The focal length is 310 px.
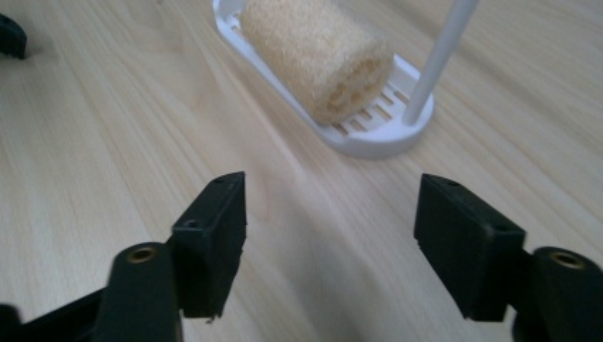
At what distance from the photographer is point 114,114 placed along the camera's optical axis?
0.18m

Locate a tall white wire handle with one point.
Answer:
(441, 54)

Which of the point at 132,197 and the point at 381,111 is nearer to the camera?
the point at 132,197

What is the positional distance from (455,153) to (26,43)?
0.872 feet

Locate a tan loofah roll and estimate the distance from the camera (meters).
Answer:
(319,54), 0.142 meters

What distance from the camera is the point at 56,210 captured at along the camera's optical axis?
0.488 feet

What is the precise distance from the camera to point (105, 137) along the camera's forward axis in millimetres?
170

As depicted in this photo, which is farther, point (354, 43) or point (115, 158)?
point (115, 158)

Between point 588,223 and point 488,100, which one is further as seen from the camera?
point 488,100

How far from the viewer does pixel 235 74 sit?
194mm

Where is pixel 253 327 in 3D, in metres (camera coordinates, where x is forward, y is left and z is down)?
(0.126, 0.019, 0.064)

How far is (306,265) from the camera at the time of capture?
13.8 cm

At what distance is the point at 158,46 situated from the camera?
0.676ft

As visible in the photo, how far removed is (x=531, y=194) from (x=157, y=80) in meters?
0.22

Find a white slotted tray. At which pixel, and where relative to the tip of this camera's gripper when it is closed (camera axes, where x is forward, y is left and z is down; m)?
(369, 140), offset (0.041, -0.025, -0.022)

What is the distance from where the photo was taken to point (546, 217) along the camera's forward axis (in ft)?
0.50

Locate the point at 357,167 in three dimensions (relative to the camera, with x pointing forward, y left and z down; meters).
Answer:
(0.163, -0.030, -0.002)

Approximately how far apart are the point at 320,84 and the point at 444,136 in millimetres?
82

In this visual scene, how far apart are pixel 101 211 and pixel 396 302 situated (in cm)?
14.3

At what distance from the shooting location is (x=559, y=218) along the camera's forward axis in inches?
5.96
